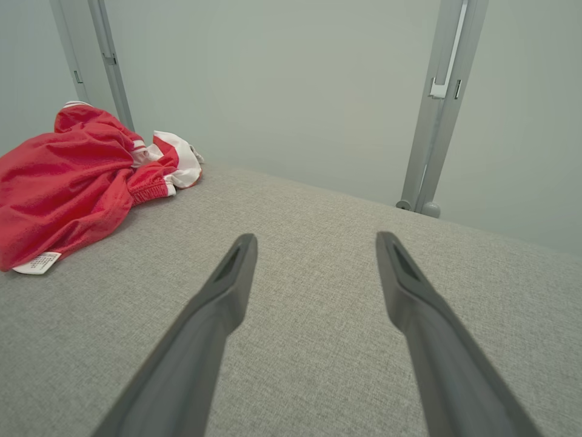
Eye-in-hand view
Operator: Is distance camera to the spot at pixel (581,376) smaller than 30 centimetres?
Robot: Yes.
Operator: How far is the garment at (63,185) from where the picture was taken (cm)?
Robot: That's 31.2 centimetres.
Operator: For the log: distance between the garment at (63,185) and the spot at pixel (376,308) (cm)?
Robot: Around 32.9 centimetres.
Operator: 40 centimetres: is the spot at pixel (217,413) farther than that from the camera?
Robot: No.
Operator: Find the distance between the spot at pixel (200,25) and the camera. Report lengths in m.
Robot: Close to 0.764 metres.
